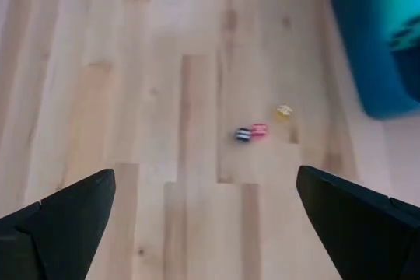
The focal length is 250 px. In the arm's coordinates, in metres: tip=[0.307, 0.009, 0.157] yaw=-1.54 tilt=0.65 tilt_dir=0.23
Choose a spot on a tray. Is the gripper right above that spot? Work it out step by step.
Tray: pixel (388, 70)
Going straight down, the gripper lands at: (222, 197)
Gap right in the picture ≈ 0.150 m
Gap up in the picture ≈ 0.106 m
Picture right, in the arm's axes = (cos(yaw), sin(yaw)) = (cos(-1.54), sin(-1.54)) = (0.031, -1.000)
Picture up, in the arm's axes = (-sin(yaw), cos(yaw)) = (1.000, 0.031)
Move = gap right × picture right + gap up × picture up = 0.150 × (0.031, -1.000) + 0.106 × (1.000, 0.031) = (0.111, -0.147) m
Goal = tip + move = (0.307, 0.009) + (0.111, -0.147) = (0.418, -0.138) m
Distance to move = √(0.111² + (-0.147)²) = 0.184 m
Lined up (within 0.02 m)? 0.184 ≥ 0.02, so no
